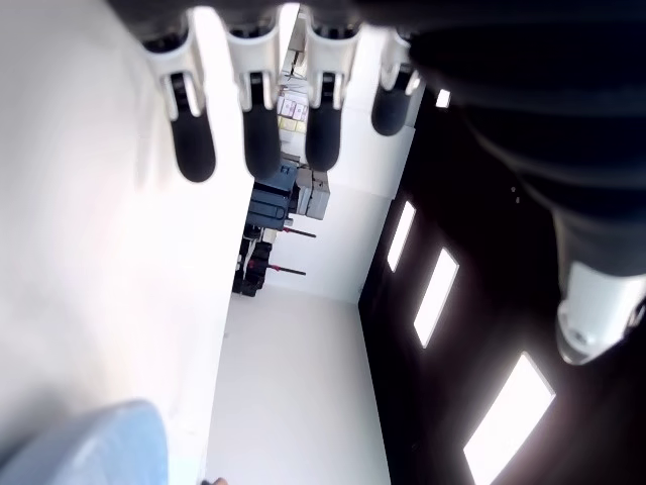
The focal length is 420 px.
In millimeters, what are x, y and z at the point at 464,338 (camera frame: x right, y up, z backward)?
(987, -610, -2743)

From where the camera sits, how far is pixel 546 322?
6.801 feet

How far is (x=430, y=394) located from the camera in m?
2.957

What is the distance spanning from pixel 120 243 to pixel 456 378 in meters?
2.906

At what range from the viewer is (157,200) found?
0.150 meters

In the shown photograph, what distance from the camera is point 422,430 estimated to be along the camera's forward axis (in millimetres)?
2904

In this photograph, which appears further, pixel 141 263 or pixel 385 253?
pixel 385 253

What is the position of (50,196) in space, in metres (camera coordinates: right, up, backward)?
(-0.058, 0.012, -0.075)

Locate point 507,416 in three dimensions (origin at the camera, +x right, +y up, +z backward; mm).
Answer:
(1027, -921, -2014)

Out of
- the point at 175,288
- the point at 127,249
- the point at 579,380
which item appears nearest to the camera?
the point at 127,249

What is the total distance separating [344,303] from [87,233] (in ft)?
14.227

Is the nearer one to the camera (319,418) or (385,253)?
(319,418)

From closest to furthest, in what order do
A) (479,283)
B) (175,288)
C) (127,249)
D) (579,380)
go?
(127,249) → (175,288) → (579,380) → (479,283)

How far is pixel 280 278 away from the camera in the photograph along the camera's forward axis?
14.258ft

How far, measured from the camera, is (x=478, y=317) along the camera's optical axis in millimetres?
2658

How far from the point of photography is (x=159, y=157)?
0.139 metres

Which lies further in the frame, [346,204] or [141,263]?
[346,204]

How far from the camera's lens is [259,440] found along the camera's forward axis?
2.673 meters

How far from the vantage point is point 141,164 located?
0.406ft

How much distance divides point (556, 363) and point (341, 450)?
5.418ft

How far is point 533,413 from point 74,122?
228.5 cm

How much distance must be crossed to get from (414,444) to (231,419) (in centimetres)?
139.7

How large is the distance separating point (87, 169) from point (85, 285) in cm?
3.3
